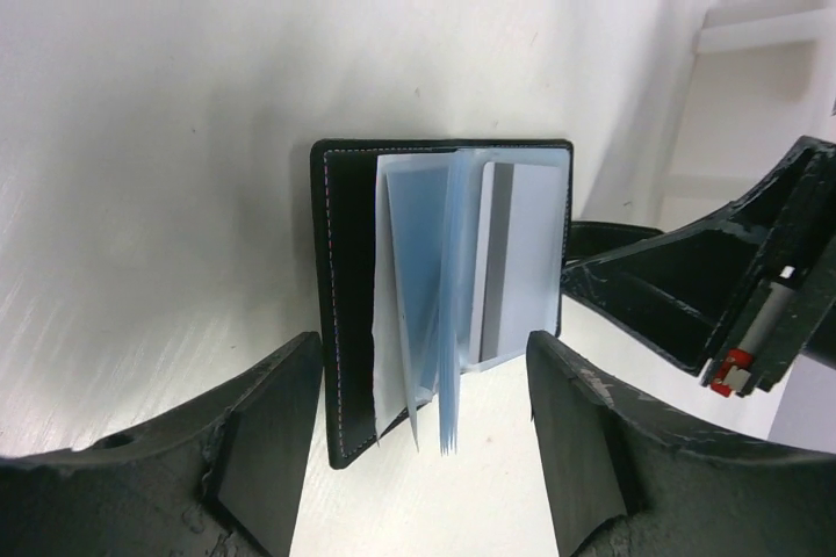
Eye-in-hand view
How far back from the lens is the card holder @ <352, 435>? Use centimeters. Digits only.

16.8

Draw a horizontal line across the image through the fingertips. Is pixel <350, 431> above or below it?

below

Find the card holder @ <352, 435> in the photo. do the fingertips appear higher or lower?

higher

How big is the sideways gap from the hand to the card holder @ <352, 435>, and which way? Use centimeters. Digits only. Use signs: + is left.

2.4

